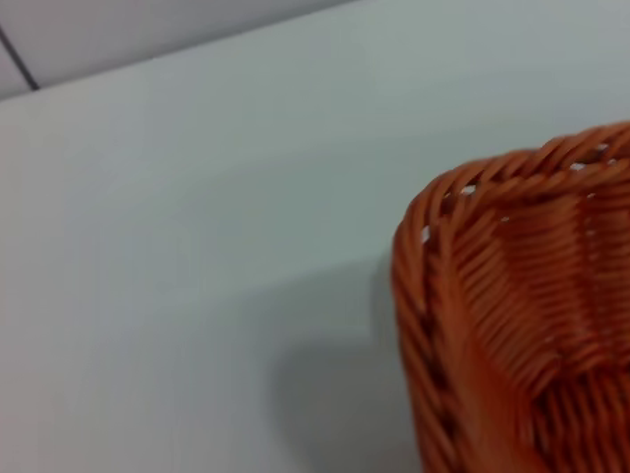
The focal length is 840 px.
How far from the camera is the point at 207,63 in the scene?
0.480 m

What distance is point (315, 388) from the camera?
0.365 m

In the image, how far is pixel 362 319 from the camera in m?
0.379

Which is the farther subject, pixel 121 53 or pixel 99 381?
pixel 121 53

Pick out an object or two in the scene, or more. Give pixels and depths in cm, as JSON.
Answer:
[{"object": "orange basket", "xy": [582, 298], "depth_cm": 32.3}]

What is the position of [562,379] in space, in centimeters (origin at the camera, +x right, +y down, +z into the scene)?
(9.8, 5.7, 33.8)

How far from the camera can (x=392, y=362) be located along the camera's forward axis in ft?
1.201

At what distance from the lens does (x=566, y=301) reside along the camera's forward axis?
32.3 centimetres

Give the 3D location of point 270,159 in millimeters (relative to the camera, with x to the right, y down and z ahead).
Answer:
(-23, -40, 435)

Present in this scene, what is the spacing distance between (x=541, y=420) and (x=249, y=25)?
0.922 feet

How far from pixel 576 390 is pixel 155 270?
19.9cm

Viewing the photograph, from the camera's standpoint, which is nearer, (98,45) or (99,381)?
(99,381)

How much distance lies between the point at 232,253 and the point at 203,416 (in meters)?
0.081

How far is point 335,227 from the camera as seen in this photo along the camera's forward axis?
406 mm

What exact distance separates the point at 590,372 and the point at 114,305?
214 millimetres

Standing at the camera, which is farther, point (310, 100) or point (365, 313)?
point (310, 100)

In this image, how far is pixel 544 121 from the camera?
418 millimetres

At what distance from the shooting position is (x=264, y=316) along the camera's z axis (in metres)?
0.386
